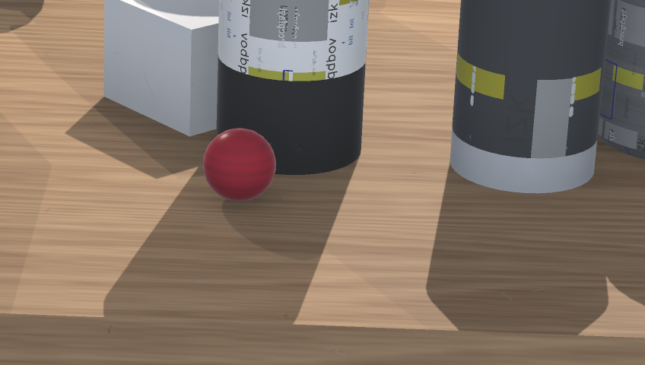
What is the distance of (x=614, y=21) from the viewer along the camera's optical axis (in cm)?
85.9

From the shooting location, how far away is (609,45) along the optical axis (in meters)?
0.865

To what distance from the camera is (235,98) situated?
84.0 cm

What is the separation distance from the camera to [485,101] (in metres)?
0.828

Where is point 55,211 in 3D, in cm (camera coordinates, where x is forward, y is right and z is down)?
(80.0, -10.1, 1.1)

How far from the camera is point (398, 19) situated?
1.032 meters

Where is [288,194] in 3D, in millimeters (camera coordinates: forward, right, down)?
(824, -13, 5)

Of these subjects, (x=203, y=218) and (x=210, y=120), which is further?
(x=210, y=120)

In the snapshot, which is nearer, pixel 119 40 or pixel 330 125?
pixel 330 125

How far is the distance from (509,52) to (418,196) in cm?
6.7

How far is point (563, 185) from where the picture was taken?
0.838m

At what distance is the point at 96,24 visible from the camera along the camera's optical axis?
3.299 feet

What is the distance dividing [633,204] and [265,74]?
15.4 cm

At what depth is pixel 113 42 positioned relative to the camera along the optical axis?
901 millimetres

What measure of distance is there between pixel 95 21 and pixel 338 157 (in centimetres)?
20.9

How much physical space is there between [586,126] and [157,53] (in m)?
0.182

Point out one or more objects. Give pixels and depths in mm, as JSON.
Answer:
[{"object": "ball", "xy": [239, 164], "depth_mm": 799}]

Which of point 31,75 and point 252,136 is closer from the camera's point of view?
point 252,136
